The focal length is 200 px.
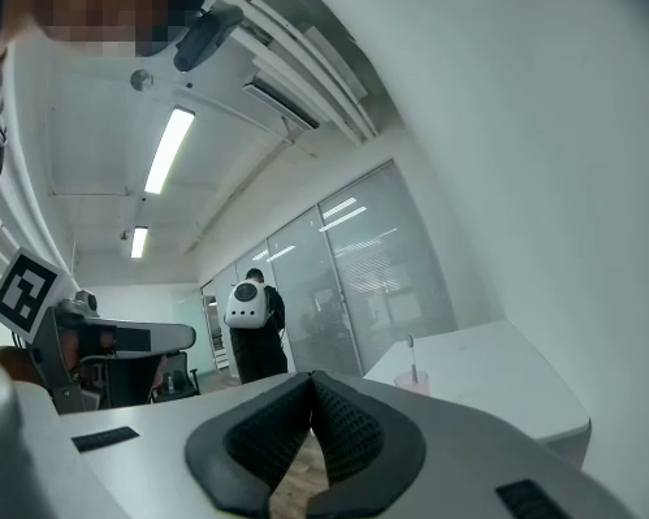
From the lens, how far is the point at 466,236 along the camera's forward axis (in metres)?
1.413

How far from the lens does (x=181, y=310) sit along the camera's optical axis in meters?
4.205

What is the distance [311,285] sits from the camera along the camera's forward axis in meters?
2.538

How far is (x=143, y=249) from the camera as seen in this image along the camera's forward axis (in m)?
3.679

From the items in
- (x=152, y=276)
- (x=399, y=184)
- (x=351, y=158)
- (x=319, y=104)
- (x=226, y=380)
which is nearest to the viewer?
(x=319, y=104)

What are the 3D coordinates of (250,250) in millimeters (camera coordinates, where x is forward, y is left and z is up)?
(3348, 1313, 174)

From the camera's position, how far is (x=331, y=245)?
2387 millimetres

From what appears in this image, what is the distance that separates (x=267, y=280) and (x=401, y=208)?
221.3 cm

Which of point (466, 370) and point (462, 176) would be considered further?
point (462, 176)

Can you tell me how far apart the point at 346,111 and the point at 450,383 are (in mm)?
2182

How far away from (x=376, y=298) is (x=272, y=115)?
2608mm

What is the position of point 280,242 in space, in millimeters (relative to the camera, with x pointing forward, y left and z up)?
(2909, 663, 260)

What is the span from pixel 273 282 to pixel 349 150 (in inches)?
84.30

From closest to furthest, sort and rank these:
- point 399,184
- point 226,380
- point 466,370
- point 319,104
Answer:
point 466,370, point 319,104, point 399,184, point 226,380

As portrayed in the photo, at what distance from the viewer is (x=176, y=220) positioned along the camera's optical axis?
3432 millimetres

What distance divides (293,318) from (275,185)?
2.088 meters

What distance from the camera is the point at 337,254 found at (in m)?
2.336

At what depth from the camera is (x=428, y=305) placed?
1.724 metres

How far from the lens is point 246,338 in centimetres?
146.7

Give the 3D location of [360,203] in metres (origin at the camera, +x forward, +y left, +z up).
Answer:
(2.179, -0.411, 0.631)

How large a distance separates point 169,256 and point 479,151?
609.0 cm

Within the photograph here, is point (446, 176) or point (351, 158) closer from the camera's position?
point (446, 176)
